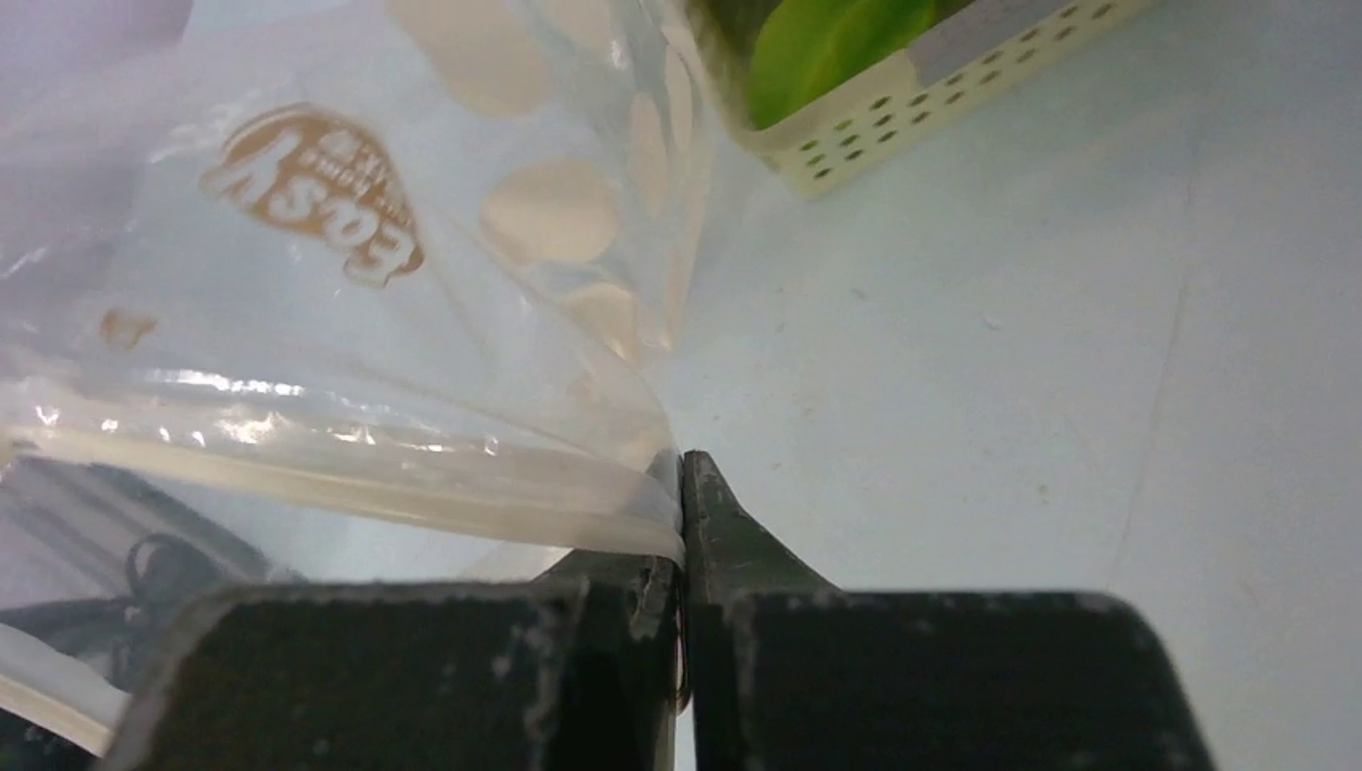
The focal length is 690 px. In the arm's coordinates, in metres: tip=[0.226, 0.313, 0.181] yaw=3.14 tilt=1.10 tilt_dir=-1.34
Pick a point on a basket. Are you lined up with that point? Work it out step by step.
Basket: at (994, 44)
Going straight down, the gripper lands at: (846, 485)
Offset right in the picture ~ 0.070 m
Offset up in the picture ~ 0.141 m
Picture right, in the arm's axes = (cos(yaw), sin(yaw)) = (cos(3.14), sin(3.14)) = (-1.000, 0.002)
Picture up, in the arm's axes = (-sin(yaw), cos(yaw)) = (-0.002, -1.000)
Move = offset right * picture right + offset up * picture up = 0.070 * (-1.000, 0.002) + 0.141 * (-0.002, -1.000) = (-0.070, -0.141) m
Target = tip + move = (0.226, 0.313) + (-0.070, -0.141) = (0.156, 0.172) m
Distance to move = sqrt((-0.070)**2 + (-0.141)**2) = 0.157 m
Lined up (within 0.02 m)? 0.157 >= 0.02, so no
